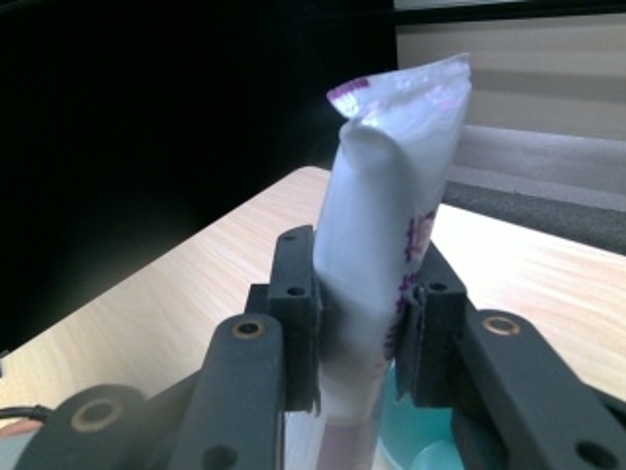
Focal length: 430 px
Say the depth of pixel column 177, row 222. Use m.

1.39m

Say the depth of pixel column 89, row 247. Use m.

1.23m

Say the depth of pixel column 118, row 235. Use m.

1.28m

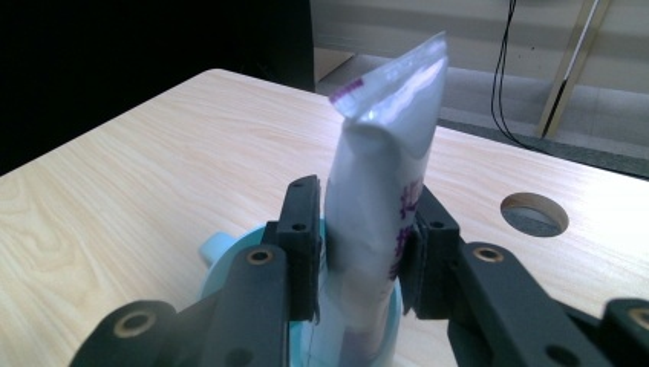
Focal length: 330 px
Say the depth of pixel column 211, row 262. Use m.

0.17m

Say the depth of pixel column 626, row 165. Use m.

1.16m

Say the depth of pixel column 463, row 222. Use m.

0.28m

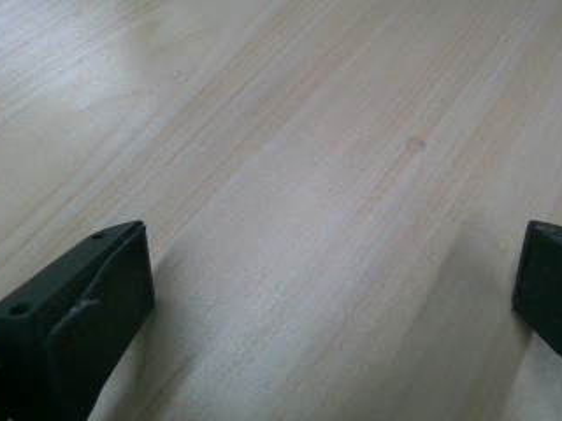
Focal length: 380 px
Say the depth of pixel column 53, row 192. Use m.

0.12m

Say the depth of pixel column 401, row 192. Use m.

0.11m

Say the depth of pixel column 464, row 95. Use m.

0.13m

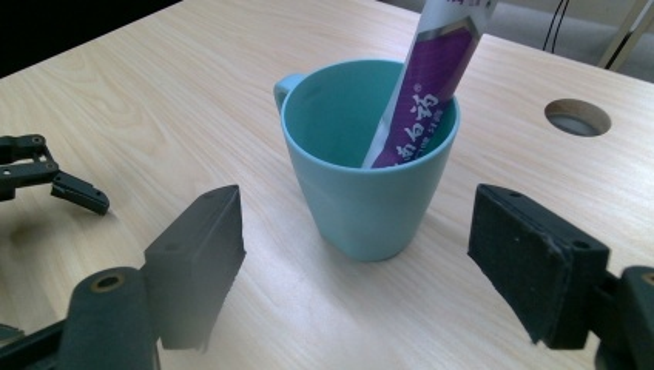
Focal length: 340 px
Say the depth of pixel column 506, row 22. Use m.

1.38m

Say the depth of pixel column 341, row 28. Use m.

0.43m

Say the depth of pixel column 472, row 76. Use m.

0.34m

